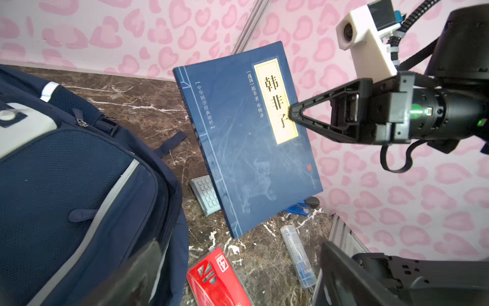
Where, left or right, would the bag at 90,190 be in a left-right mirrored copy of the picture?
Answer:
right
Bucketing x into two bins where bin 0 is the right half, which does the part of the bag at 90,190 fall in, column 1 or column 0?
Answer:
column 1
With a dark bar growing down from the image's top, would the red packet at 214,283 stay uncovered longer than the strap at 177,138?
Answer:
yes
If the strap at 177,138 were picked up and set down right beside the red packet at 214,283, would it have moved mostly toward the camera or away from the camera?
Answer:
toward the camera
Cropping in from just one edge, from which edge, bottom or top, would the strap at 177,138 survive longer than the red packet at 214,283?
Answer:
bottom
